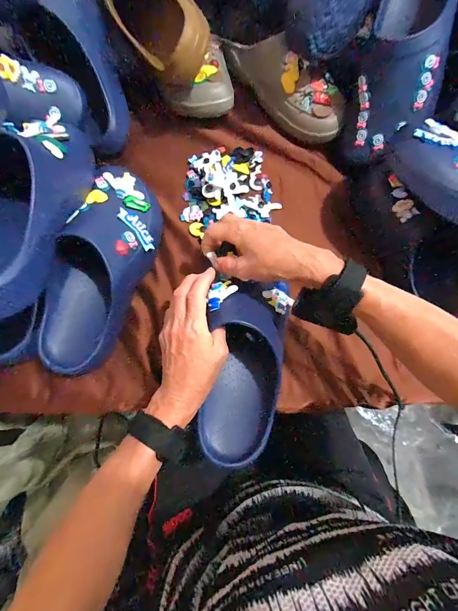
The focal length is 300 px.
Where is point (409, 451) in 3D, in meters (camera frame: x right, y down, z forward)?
(0.554, 0.449, 0.917)

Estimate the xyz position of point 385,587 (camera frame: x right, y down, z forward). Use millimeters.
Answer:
(101, 181, 192)

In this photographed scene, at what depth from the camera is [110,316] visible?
1.368 feet

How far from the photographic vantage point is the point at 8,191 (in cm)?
33.3

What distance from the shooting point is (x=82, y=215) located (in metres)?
0.39

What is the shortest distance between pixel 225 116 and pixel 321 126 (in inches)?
6.54

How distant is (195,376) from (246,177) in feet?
1.12

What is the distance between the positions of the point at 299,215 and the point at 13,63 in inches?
16.94

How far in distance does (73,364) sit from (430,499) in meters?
1.11

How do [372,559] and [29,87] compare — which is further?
[29,87]

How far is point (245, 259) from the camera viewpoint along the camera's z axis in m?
0.33

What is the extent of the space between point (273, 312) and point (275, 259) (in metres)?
0.09

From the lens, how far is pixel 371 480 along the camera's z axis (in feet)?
1.57

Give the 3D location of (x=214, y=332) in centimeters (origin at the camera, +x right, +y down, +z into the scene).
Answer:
(-1.6, 3.0, 33.8)

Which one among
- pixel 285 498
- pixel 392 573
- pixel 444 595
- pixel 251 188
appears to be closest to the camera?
pixel 444 595

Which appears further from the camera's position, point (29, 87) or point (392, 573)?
point (29, 87)

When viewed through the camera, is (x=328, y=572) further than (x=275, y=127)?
No

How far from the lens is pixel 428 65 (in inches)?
15.53

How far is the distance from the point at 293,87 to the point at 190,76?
0.17 meters

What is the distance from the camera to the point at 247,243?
12.63 inches

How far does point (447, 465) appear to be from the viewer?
0.89 metres

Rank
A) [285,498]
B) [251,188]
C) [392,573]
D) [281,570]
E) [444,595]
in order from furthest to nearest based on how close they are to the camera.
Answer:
[251,188], [285,498], [281,570], [392,573], [444,595]

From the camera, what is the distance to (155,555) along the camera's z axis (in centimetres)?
42.2
